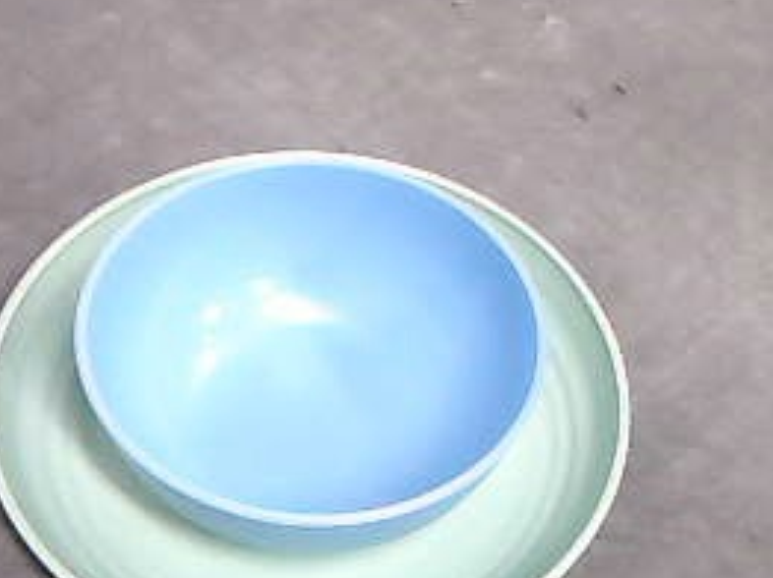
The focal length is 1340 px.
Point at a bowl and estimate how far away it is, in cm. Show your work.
Pixel: (305, 343)
Opposite edges: (162, 199), (461, 497)
Size in pixels = sqrt((461 - 162)**2 + (497 - 199)**2) = 422 px
Actual size ~ 13.6 cm
Distance from the camera = focal length * actual size / size in pixels = 1340 * 13.6 / 422 = 43.2 cm
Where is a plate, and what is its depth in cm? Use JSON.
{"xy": [544, 508], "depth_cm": 42.5}
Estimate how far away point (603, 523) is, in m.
0.44
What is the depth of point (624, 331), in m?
0.48
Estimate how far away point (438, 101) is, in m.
0.54
